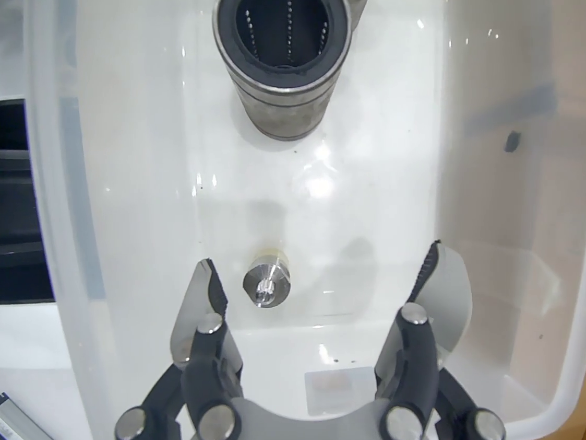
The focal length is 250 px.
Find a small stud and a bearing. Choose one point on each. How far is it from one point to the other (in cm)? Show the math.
Small stud: at (267, 289), depth ≈ 13.1 cm
Bearing: at (279, 104), depth ≈ 10.2 cm
Gap in the image plane ≈ 8.1 cm
Depth gap = 13.1 - 10.2 = 2.9 cm
Total distance = sqrt(gap in the image plane^2 + depth gap^2) = sqrt(8.1^2 + 2.9^2) = 8.6 cm
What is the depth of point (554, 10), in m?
0.09
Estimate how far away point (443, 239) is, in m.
0.18
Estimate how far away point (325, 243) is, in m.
0.18
